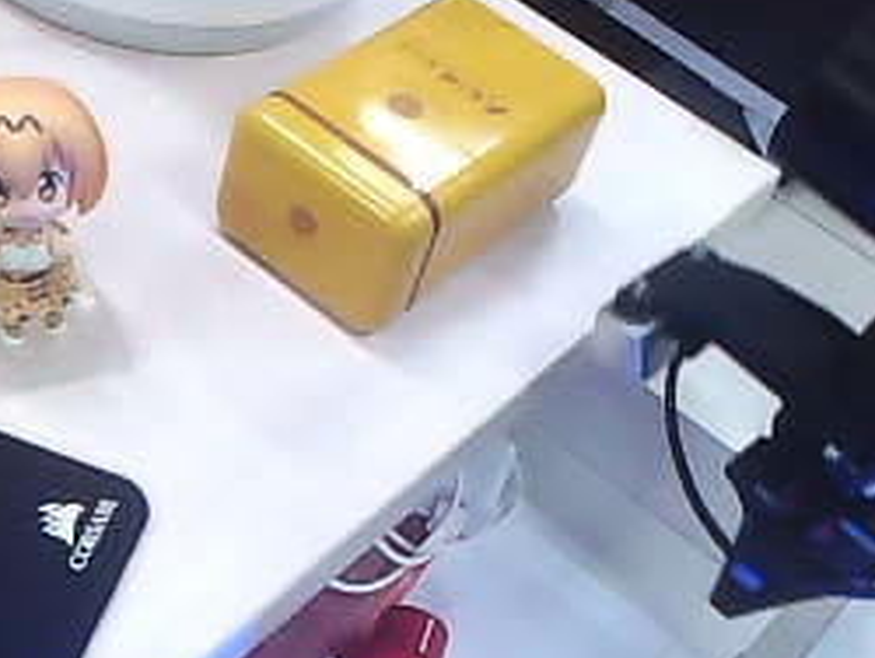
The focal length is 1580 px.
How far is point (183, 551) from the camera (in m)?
0.50
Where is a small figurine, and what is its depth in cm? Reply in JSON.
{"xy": [19, 155], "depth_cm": 47.8}
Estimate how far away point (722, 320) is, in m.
0.54
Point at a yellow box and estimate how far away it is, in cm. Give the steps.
Location: (407, 155)
Opposite edges: (336, 56), (479, 250)
Size in pixels = sqrt((479 - 336)**2 + (250 - 56)**2) = 241 px
Real size ~ 9.0 cm
Depth = focal length * real size / size in pixels = 1580 * 9.0 / 241 = 59.0 cm
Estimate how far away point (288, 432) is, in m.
0.55
